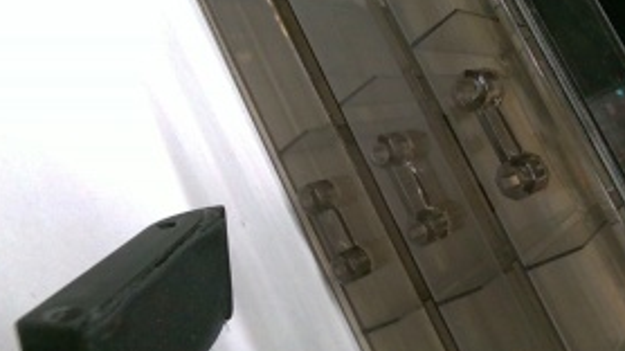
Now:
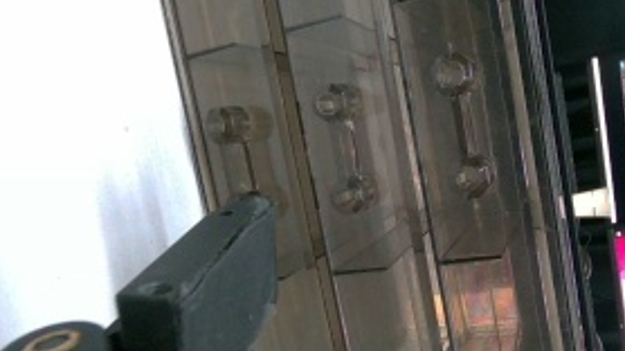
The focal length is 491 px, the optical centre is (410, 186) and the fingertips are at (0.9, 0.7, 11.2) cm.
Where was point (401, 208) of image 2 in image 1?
[480, 227]
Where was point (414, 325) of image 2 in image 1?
[539, 340]
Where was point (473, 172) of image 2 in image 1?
[519, 172]
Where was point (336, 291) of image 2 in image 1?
[446, 321]
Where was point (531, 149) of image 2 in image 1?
[572, 136]
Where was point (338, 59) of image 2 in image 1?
[386, 113]
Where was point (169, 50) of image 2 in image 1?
[265, 153]
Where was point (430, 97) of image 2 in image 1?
[466, 118]
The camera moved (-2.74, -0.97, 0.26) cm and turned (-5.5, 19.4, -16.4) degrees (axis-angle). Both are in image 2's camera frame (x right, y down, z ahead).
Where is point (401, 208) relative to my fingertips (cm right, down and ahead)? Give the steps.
Match in image 1: (480, 227)
Lens distortion: small
With the camera's turn undone = (480, 227) rotated by (5.5, -19.4, 16.4) degrees = (306, 174)
Shift in x = 306 − 401 = -95 px
Pixels from centre = 306 − 410 = -104 px
Depth = (focal length × move right − pixels from centre × move ahead) ÷ shift = (491 × (-2.74) − (-104) × 0.26) ÷ (-95) = (-1345.34 − (-27.04)) ÷ (-95) = -1318.3 ÷ (-95) = 13.9 cm
Right of the camera = (x − centre x) × depth ÷ focal length = (401 − 410) × 13.9 ÷ 491 = -0.3 cm
Down from the camera = (y − centre y) × depth ÷ focal length = (208 − 186) × 13.9 ÷ 491 = 0.6 cm
Offset = (right, down, depth) − fingertips = (-0.3, 0.6, 13.9) − (0.9, 0.7, 11.2) = (-1.2, -0.1, 2.7) cm
Would the fingertips close on that exact spot? no
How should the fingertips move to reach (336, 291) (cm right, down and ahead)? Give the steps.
Match in image 1: (446, 321)
Lens distortion: small
With the camera's turn undone = (446, 321) rotated by (5.5, -19.4, 16.4) degrees = (245, 257)
Shift in x = 245 − 336 = -91 px
Pixels from centre = 245 − 410 = -165 px
Depth = (focal length × move right − pixels from centre × move ahead) ÷ shift = (491 × (-2.74) − (-165) × 0.26) ÷ (-91) = (-1345.34 − (-42.9)) ÷ (-91) = -1302.44 ÷ (-91) = 14.3 cm
Right of the camera = (x − centre x) × depth ÷ focal length = (336 − 410) × 14.3 ÷ 491 = -2.2 cm
Down from the camera = (y − centre y) × depth ÷ focal length = (291 − 186) × 14.3 ÷ 491 = 3.1 cm
Offset = (right, down, depth) − fingertips = (-2.2, 3.1, 14.3) − (0.9, 0.7, 11.2) = (-3.1, 2.4, 3.1) cm
Would the fingertips close on that exact spot? no
